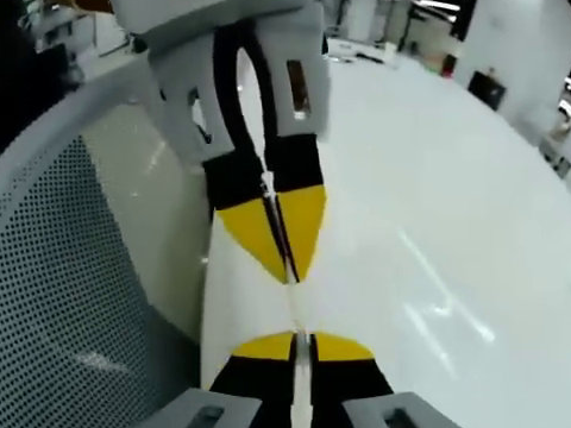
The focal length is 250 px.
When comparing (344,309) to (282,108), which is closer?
(282,108)

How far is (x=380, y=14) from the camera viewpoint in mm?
3633

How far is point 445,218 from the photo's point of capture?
11.15 inches

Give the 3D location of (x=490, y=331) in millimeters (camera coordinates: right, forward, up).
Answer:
(213, 177, -127)

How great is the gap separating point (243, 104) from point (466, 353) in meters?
0.490

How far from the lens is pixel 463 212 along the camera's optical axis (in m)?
0.297

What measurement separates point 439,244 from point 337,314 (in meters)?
0.156

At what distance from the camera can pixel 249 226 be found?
10.9 centimetres

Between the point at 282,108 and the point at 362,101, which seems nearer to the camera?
the point at 282,108

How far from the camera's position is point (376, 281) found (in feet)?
0.705

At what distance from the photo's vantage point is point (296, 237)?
0.110 m

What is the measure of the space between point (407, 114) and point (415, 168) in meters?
0.239

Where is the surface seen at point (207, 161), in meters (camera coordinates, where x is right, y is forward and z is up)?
(-0.034, 0.103, 0.023)

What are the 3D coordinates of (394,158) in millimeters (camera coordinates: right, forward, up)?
(169, 360, 86)

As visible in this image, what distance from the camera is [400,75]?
82.2cm

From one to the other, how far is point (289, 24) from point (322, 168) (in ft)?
0.794

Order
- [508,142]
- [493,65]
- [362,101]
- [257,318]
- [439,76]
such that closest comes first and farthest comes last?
[257,318]
[362,101]
[508,142]
[439,76]
[493,65]

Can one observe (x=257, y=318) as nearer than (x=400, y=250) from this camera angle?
Yes

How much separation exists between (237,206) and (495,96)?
2.660 m

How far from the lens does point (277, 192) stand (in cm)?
10.6

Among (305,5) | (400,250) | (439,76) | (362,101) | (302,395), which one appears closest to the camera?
(305,5)

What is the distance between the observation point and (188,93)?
9.4 centimetres

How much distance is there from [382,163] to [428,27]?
5064 mm
